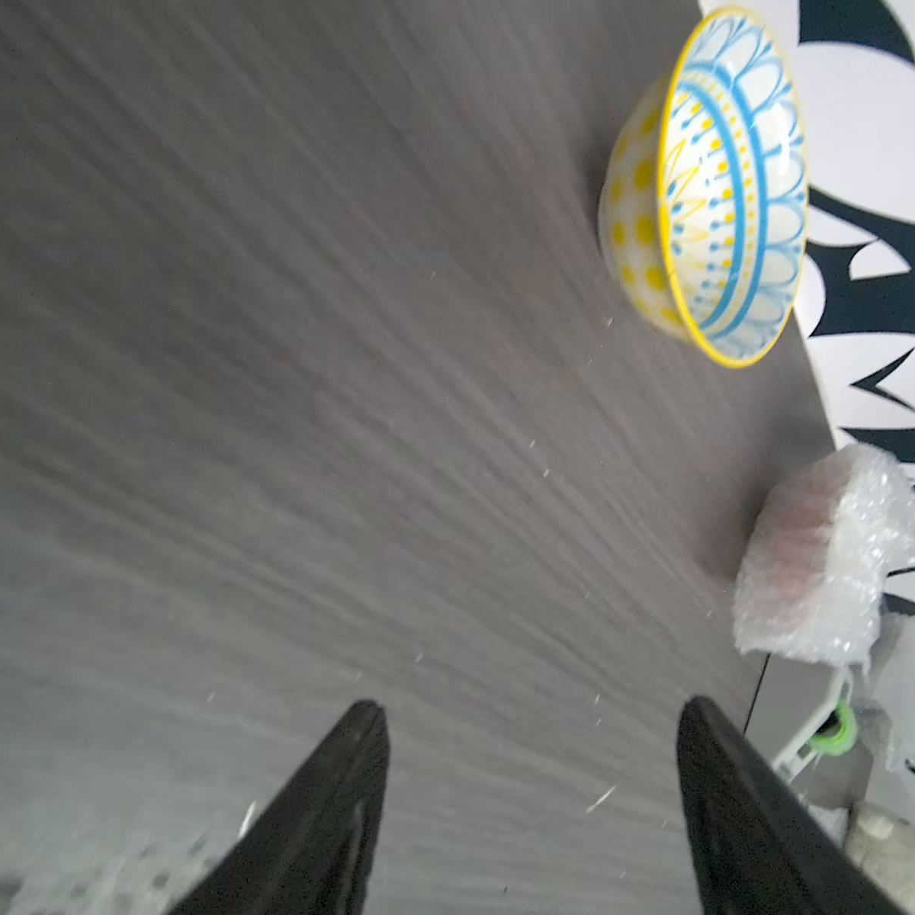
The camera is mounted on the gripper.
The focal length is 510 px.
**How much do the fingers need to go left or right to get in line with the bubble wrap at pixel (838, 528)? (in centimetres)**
right by 19.0 centimetres

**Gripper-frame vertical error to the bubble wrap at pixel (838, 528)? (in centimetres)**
down by 9.2 centimetres

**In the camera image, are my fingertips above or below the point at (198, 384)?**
below

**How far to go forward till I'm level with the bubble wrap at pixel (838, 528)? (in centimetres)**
18.8 centimetres

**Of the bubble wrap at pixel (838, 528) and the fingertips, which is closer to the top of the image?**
the bubble wrap at pixel (838, 528)

